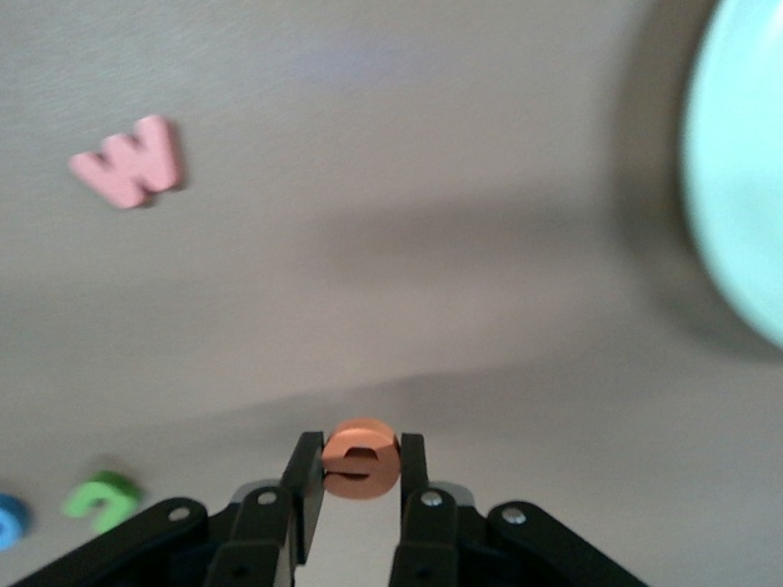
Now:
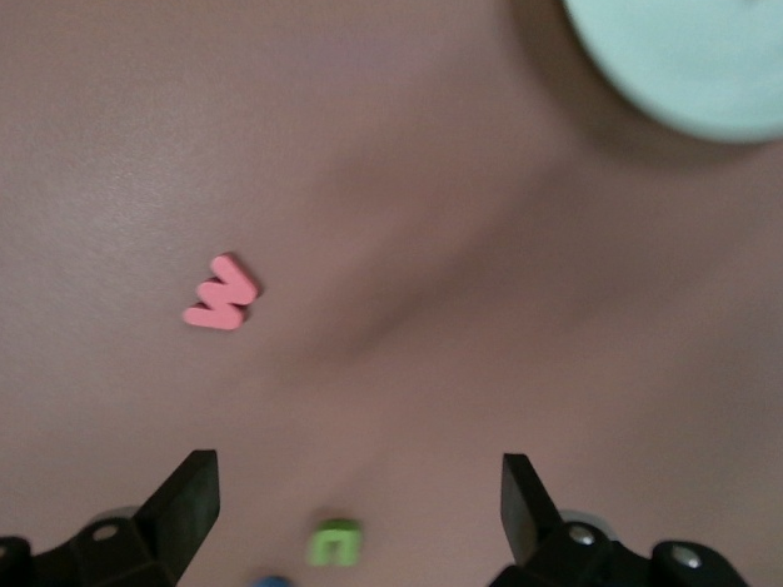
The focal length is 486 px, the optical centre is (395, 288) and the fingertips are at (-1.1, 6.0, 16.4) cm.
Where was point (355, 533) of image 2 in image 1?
[131, 501]
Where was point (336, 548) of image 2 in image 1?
[101, 506]
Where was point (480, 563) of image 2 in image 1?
out of view
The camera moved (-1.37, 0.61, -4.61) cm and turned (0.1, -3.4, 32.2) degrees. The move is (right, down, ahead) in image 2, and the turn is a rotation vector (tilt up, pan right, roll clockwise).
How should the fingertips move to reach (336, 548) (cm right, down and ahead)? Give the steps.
Same point in image 1: (101, 506)
Lens distortion: small
With the camera's turn undone = (101, 506) rotated by (-0.1, 3.4, -32.2) degrees = (293, 614)
Shift in y = 614 - 548 = 66 px
Pixels from centre = 614 - 288 = 326 px
Depth = (focal length * move down - pixels from centre * move ahead) / shift = (486 * 0.61 - 326 * (-4.61)) / 66 = (296.46 - (-1502.86)) / 66 = 1799.32 / 66 = 27.3 cm
Right of the camera ≈ -3.4 cm
Down from the camera ≈ 14.8 cm
From the fingertips = (right, down, depth) - fingertips = (-3.4, 14.8, 27.3) - (-1.1, 6.0, 16.4) = (-2.3, 8.8, 10.9) cm
Would closing now pinch that exact spot? no
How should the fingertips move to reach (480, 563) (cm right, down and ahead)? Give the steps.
Same point in image 1: out of view, so can't triangulate
Depth by eye ≈ 28.5 cm
Right of the camera ≈ 5.0 cm
Down from the camera ≈ 16.3 cm
From the fingertips = (right, down, depth) - fingertips = (5.0, 16.3, 28.5) - (-1.1, 6.0, 16.4) = (6.1, 10.3, 12.1) cm
Would closing now pinch that exact spot? no
